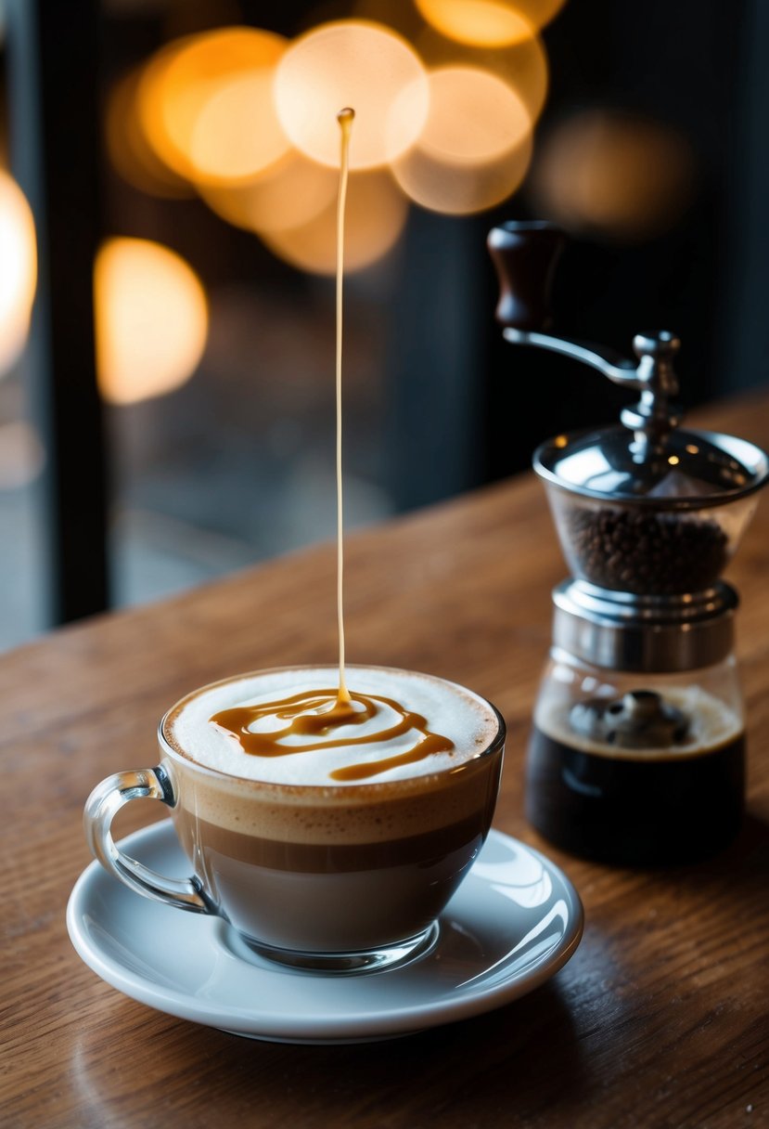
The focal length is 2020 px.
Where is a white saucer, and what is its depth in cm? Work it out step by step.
Pixel: (310, 1006)
Endpoints: (84, 956), (576, 942)
Apparent span = √((576 − 84)² + (956 − 942)²) = 492 px
True span ≈ 14.1 cm
Depth = focal length × true span / apparent span = 2020 × 14.1 / 492 = 57.9 cm
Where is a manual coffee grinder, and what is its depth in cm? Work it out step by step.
Pixel: (633, 603)
Endpoints: (560, 233), (660, 861)
Apparent span = √((660 − 560)² + (861 − 233)²) = 636 px
True span ≈ 21.0 cm
Depth = focal length × true span / apparent span = 2020 × 21.0 / 636 = 66.7 cm
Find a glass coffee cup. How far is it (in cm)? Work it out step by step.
Pixel: (318, 825)
Endpoints: (88, 839), (491, 815)
Apparent span = √((491 − 88)² + (839 − 815)²) = 404 px
True span ≈ 11.3 cm
Depth = focal length × true span / apparent span = 2020 × 11.3 / 404 = 56.5 cm
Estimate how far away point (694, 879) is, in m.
0.665
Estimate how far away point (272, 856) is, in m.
0.559
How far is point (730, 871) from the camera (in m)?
0.669
